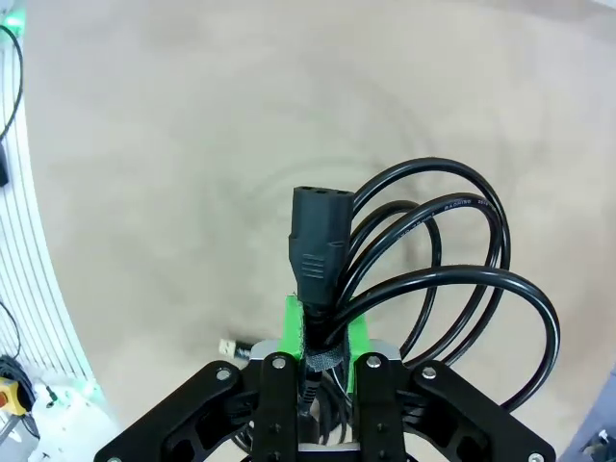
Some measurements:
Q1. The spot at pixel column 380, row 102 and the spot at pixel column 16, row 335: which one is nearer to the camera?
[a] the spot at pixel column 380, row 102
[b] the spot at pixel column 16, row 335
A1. a

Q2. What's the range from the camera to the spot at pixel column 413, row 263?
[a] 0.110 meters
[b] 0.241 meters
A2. b

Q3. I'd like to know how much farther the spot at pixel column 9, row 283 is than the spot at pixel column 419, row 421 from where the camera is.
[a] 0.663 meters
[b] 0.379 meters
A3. b

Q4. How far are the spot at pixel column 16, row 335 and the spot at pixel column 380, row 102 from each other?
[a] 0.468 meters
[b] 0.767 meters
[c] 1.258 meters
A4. b

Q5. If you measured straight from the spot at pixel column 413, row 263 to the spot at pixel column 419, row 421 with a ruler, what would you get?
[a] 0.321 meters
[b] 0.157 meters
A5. b

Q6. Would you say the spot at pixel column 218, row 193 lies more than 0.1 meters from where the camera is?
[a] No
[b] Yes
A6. b

